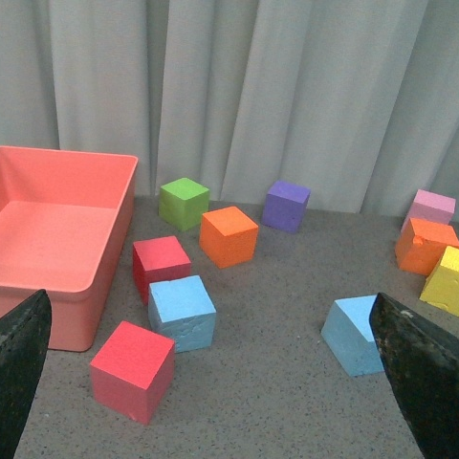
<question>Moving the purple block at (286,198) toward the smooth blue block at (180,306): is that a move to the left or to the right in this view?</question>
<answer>left</answer>
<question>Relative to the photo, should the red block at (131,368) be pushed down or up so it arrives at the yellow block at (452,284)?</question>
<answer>up</answer>
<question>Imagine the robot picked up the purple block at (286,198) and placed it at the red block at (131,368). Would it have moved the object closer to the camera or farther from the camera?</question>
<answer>closer</answer>
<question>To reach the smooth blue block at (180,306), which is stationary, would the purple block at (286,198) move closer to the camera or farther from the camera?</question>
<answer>closer</answer>
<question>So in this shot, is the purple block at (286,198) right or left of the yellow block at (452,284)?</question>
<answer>left</answer>
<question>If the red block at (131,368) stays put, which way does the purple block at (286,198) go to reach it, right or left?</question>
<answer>left</answer>
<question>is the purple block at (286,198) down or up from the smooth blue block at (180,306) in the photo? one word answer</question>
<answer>up</answer>
